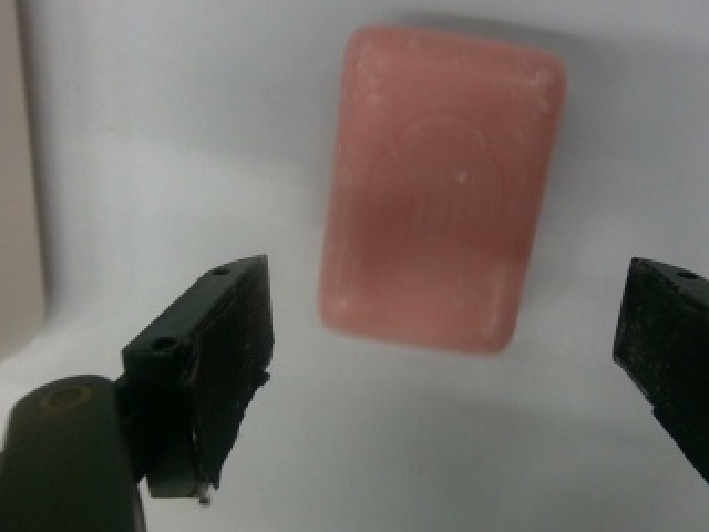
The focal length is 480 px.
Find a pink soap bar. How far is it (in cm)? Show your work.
Position in the image: (453, 98)
Opposite edges: (412, 341), (461, 39)
Apparent size = sqrt((461 - 412)^2 + (341 - 39)^2) = 306 px
Real size ≈ 7.3 cm
Depth = focal length * real size / apparent size = 480 * 7.3 / 306 = 11.5 cm
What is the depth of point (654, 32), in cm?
13.0
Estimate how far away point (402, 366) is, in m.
0.159
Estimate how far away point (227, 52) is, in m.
0.137
